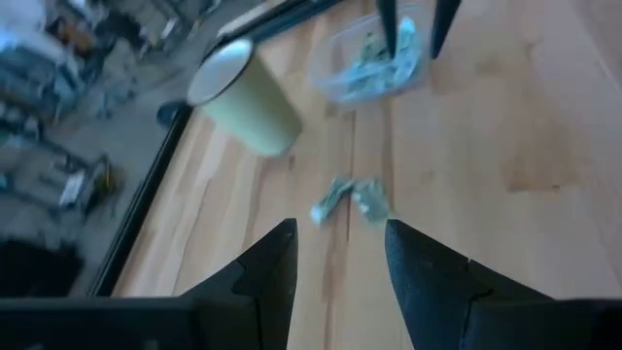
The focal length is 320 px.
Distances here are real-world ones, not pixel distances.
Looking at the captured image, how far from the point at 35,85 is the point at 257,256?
4721mm

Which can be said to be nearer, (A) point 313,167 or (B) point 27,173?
(A) point 313,167

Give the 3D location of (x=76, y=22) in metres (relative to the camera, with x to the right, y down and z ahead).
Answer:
(-2.747, -1.792, 3.598)

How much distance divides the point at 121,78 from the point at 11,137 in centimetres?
137.7

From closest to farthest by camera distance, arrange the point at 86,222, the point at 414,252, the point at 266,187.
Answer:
the point at 414,252 < the point at 266,187 < the point at 86,222

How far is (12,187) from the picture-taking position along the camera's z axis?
9.255 ft

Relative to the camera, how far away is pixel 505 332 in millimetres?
50

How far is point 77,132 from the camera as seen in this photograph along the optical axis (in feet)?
12.602

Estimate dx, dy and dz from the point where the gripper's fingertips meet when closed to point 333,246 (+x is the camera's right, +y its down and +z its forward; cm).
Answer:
(0.8, 4.4, 18.1)

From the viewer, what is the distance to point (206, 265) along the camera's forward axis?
0.363 m

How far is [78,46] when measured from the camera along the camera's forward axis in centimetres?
365.7

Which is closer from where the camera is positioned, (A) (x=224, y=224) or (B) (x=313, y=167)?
(B) (x=313, y=167)

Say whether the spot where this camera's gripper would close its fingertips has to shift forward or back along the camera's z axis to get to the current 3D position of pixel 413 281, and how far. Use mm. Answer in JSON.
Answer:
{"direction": "back", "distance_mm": 27}

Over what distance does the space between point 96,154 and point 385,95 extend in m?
3.679

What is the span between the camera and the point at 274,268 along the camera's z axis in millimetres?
70

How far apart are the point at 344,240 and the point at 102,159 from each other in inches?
127.58

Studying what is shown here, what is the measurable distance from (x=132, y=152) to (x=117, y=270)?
2.733 metres

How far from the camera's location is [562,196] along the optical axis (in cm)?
21.6

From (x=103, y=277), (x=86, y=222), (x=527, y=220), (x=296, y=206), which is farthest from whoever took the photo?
(x=86, y=222)

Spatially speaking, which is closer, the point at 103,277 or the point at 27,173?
the point at 103,277

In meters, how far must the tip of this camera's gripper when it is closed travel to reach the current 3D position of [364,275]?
0.166

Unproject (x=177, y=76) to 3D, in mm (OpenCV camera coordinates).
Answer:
(-1422, -1058, 3261)

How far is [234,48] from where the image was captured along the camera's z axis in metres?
0.365

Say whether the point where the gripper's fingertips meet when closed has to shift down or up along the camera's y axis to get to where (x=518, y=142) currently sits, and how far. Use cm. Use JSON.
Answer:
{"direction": "up", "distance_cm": 4.8}

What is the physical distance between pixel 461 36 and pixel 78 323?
16.05 inches

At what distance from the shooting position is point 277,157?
404mm

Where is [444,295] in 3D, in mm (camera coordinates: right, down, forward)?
(28, 25, 67)
